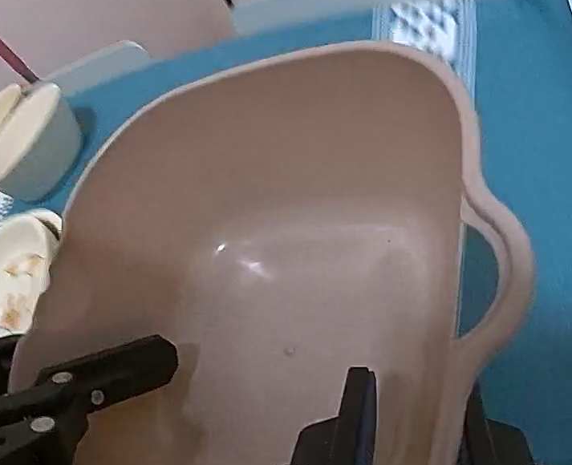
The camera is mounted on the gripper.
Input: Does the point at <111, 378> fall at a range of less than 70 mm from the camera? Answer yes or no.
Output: no
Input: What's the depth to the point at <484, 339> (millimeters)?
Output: ~80 mm
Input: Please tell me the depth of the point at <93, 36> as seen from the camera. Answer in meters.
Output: ~1.080 m
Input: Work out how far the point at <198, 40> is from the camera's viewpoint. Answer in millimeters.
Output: ~1401 mm
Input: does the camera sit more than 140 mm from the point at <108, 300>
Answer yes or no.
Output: yes
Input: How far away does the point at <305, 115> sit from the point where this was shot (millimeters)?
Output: ~169 mm
